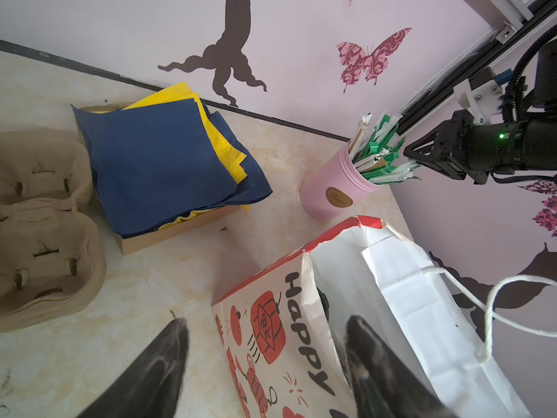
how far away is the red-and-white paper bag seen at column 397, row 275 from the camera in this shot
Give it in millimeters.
About 235 millimeters
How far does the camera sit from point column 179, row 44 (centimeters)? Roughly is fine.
About 45 centimeters
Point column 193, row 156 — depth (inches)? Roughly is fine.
About 16 inches
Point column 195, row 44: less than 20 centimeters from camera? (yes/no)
No
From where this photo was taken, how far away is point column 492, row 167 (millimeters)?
About 312 millimeters
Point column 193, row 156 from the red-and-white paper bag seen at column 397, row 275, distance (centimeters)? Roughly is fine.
About 34 centimeters
